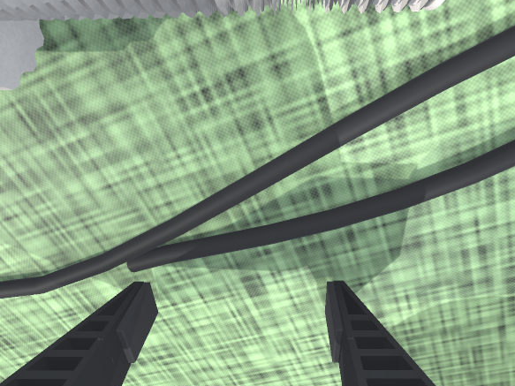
is the spot at pixel [146, 140] on the gripper's right side
(Y/N)
=> N.
How far forward, along the gripper's axis, is the spot at pixel [146, 140] from the tips of the jaws?
=> 0.5 centimeters ahead.
What distance is the spot at pixel [138, 155] from the camera at?
=> Somewhere near 9.3 centimeters.
